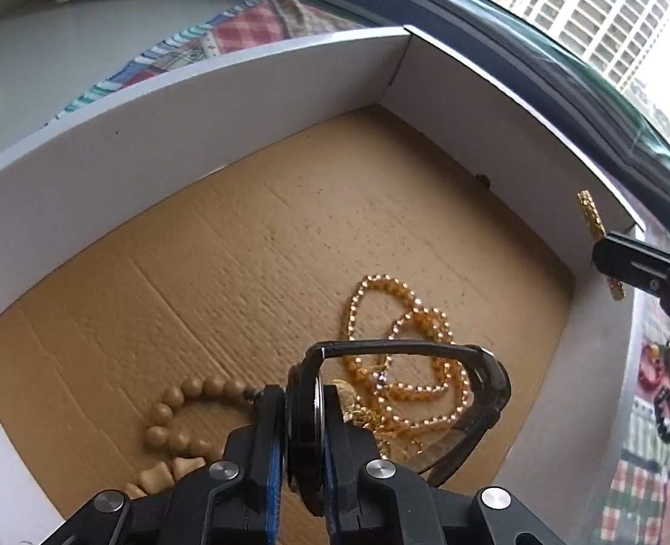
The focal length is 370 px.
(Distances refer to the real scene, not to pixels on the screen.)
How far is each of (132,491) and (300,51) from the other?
28.9 cm

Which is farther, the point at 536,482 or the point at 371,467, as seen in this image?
the point at 536,482

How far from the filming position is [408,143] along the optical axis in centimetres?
36.4

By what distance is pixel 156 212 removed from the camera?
235mm

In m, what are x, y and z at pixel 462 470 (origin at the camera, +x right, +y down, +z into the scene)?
(0.084, 0.122, 0.204)

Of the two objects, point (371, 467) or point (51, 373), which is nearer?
point (371, 467)

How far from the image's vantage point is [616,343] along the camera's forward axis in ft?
0.661

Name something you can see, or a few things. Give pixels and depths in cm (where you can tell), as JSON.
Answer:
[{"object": "red bracelet", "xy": [650, 373]}, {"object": "bangle", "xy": [592, 215]}, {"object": "black bead bracelet", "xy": [665, 421]}, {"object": "white box", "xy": [155, 142], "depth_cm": 19.7}, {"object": "gold bead necklace", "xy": [398, 336]}, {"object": "black wristwatch", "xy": [477, 403]}]

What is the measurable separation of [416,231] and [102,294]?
23.4 cm

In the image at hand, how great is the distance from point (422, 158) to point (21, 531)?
409mm

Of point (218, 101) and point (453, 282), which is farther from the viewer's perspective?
point (453, 282)

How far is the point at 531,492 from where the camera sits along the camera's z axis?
16.6 cm

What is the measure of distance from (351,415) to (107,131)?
0.204 meters

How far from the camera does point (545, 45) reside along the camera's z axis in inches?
18.81

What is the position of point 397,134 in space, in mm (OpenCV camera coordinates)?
(66, -142, 367)

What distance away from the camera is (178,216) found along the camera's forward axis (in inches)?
9.40

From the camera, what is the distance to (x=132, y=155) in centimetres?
18.8

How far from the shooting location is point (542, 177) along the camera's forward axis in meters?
0.319
